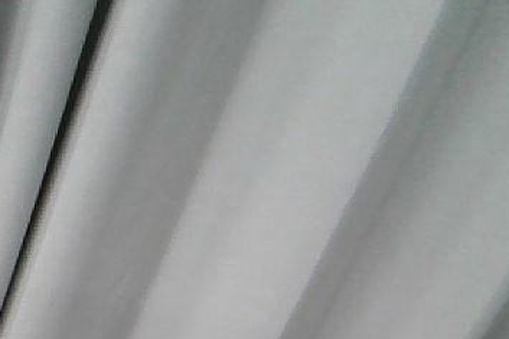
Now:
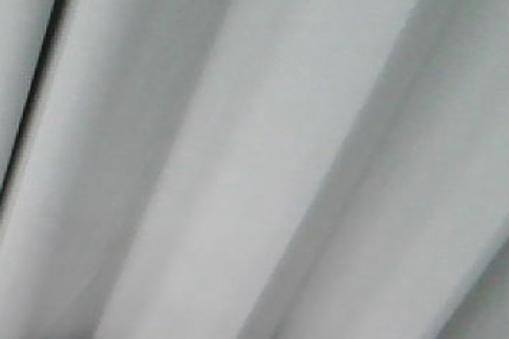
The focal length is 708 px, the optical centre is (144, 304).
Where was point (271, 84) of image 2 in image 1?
[260, 181]
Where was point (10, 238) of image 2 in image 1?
[15, 327]
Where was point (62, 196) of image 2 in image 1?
[65, 287]
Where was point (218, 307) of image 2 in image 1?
out of view
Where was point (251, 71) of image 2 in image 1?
[241, 170]
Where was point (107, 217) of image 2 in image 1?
[108, 305]
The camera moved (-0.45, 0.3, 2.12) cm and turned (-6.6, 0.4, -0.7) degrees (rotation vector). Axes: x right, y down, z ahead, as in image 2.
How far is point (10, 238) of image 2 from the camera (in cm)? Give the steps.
Same point in image 1: (15, 327)
Lens distortion: small
Corrected for the turn = (15, 327) rotated by (6.6, -0.4, 0.7) degrees = (10, 244)
Shift in y = 244 - 238 = 6 px, too small to triangulate
Depth by eye ≈ 58.0 cm
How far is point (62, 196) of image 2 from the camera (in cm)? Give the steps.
Same point in image 1: (65, 287)
Lens distortion: small
Corrected for the turn = (65, 287) rotated by (6.6, -0.4, 0.7) degrees = (60, 204)
Shift in y = 204 - 196 = 8 px, too small to triangulate
Depth by eye ≈ 56.5 cm
